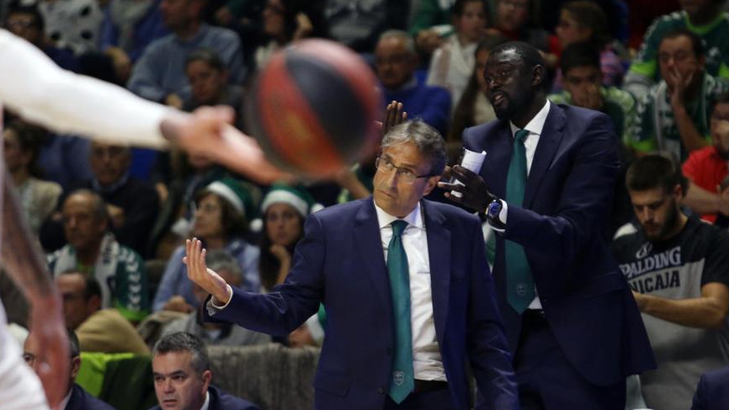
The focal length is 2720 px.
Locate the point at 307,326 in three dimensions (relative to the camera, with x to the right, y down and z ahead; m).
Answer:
(-0.31, 0.65, 14.59)

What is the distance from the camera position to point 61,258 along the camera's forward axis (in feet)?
57.5

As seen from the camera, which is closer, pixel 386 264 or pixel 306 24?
pixel 386 264

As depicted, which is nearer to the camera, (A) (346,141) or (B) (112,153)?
(A) (346,141)

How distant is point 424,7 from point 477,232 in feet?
38.3

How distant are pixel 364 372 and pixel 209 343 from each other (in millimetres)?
5221

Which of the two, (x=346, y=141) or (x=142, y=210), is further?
(x=142, y=210)

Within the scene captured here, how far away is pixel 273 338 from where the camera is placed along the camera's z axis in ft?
48.7

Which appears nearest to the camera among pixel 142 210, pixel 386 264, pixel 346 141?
pixel 346 141

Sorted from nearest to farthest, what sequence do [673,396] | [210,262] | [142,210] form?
[673,396] → [210,262] → [142,210]

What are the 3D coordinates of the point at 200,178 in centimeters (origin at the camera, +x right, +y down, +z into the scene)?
(-115, -18, 1911)

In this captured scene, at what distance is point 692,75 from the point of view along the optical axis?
1661 cm

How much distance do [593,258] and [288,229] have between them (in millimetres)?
5889

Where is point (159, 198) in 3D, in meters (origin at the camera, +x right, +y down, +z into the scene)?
(-1.44, -0.05, 19.16)

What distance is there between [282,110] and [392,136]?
4100mm

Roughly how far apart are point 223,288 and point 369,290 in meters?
0.63

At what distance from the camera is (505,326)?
1086cm

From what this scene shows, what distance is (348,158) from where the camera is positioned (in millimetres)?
5984

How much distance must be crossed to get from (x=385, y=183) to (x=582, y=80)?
6.51 meters

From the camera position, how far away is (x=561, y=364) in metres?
10.7

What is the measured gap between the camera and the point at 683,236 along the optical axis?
13063 millimetres

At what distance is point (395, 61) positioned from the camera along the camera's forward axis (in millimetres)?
18172

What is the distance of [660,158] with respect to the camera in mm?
13517
